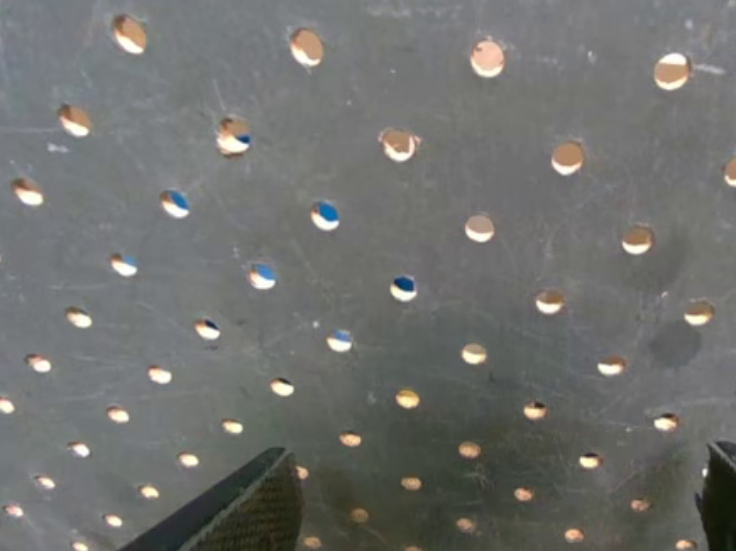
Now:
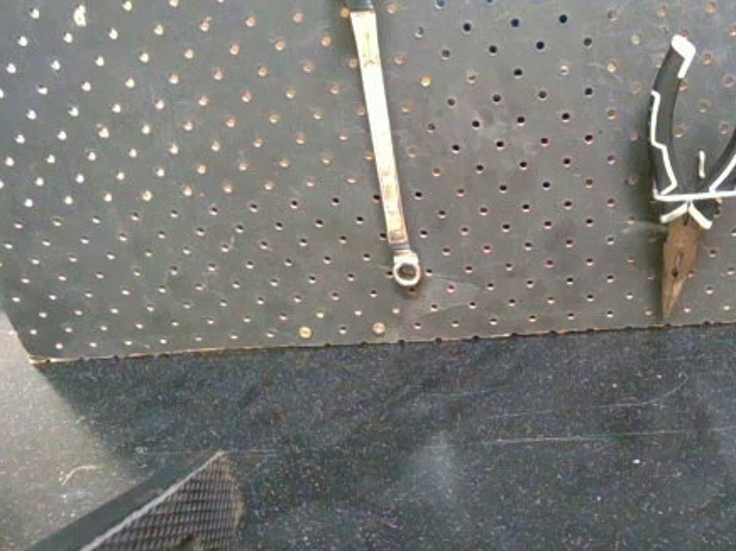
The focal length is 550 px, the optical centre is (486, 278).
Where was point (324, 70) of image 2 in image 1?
out of view
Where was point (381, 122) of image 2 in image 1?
out of view
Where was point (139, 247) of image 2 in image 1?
out of view
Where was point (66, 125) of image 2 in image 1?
out of view
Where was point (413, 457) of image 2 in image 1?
out of view
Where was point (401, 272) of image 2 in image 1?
out of view
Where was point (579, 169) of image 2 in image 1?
out of view
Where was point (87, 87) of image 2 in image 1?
out of view
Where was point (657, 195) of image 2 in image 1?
out of view
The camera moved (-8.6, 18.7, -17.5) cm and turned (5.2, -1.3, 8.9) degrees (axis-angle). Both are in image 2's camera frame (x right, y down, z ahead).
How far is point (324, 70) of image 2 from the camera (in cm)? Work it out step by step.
Match in image 1: out of view, so can't triangulate
Depth ≈ 30.7 cm
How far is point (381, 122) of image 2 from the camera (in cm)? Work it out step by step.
Match in image 1: out of view, so can't triangulate
Depth ≈ 31.5 cm
